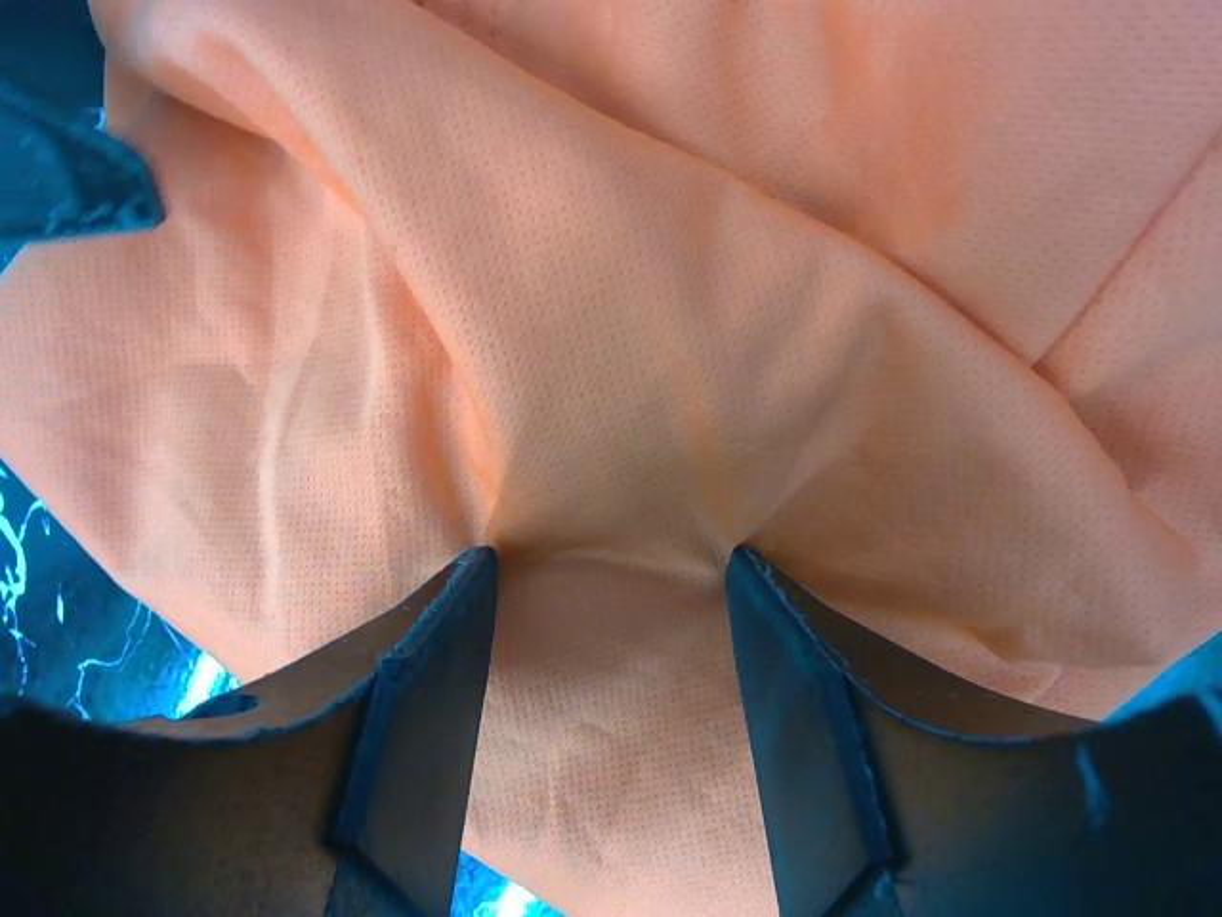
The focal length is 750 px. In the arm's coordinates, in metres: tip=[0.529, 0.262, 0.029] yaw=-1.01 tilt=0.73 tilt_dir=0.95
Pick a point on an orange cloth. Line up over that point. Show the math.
Orange cloth: at (613, 291)
Spot straight below the gripper: (609, 564)
Error right in the picture ≈ 0.007 m
Error up in the picture ≈ 0.052 m
Picture right, in the arm's axes = (cos(yaw), sin(yaw)) = (cos(-1.01), sin(-1.01)) = (0.532, -0.847)
Picture up, in the arm's axes = (-sin(yaw), cos(yaw)) = (0.847, 0.532)
Move = error right × picture right + error up × picture up = 0.007 × (0.532, -0.847) + 0.052 × (0.847, 0.532) = (0.048, 0.022) m
Goal = tip + move = (0.529, 0.262) + (0.048, 0.022) = (0.577, 0.284) m
Length of the move = √(0.048² + 0.022²) = 0.053 m
Already lined up (within 0.02 m)? 0.053 ≥ 0.02, so no
